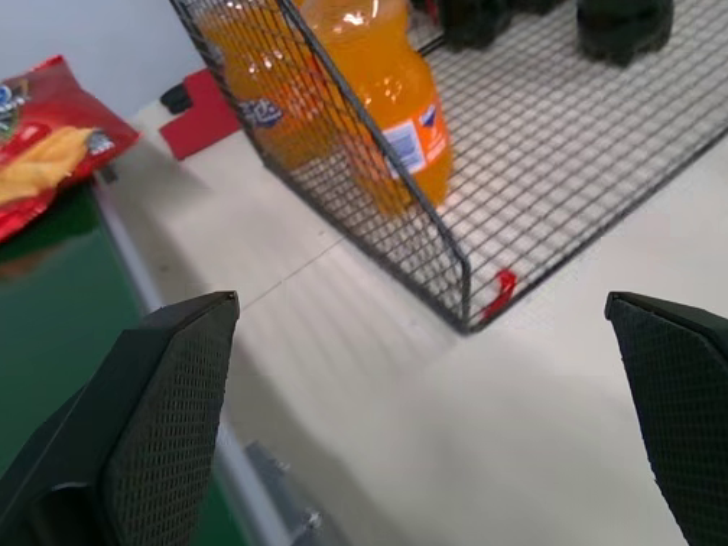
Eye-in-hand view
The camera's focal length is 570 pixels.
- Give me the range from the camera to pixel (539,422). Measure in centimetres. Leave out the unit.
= 23.7
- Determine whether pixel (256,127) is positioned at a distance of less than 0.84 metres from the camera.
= yes
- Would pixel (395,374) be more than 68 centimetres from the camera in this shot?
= no
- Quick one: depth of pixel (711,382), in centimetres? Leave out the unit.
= 7.3
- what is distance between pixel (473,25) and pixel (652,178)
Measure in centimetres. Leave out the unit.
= 20.2
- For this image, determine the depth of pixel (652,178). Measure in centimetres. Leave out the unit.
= 30.7
